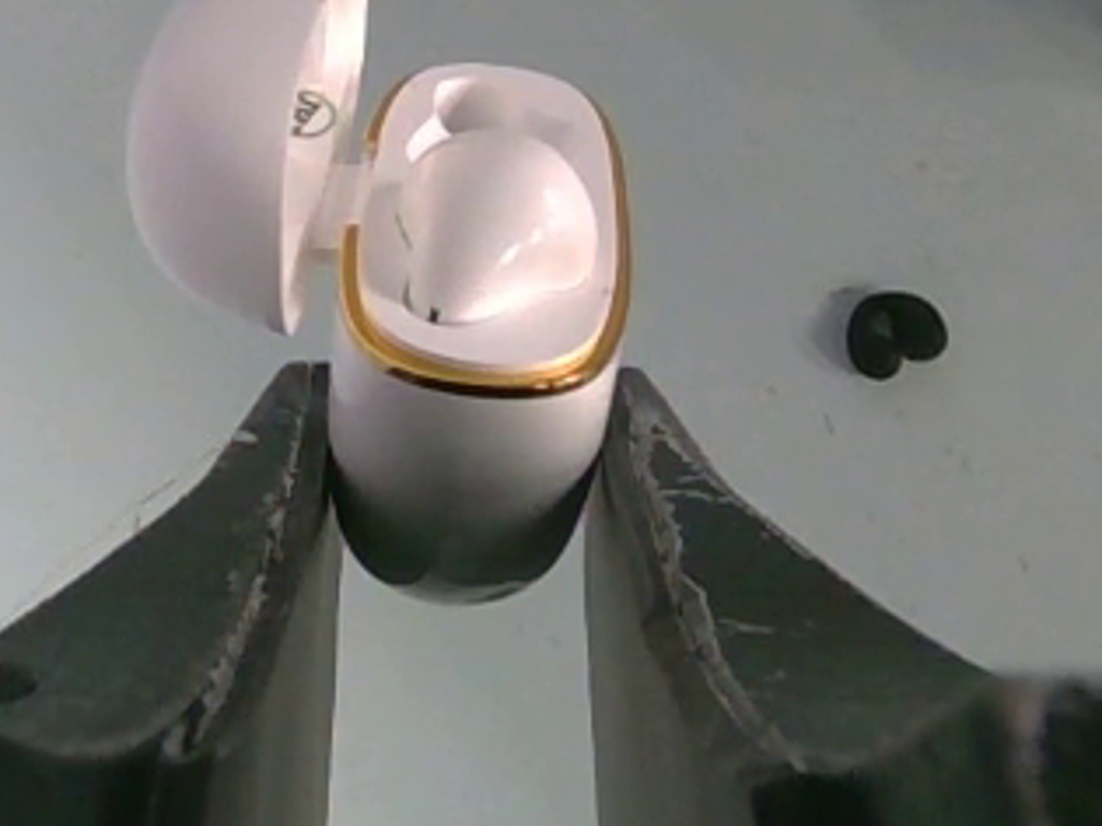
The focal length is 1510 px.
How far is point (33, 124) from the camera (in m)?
0.369
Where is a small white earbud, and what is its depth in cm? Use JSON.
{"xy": [502, 218], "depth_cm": 11.2}
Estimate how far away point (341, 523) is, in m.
0.124
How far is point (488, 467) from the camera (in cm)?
11.4
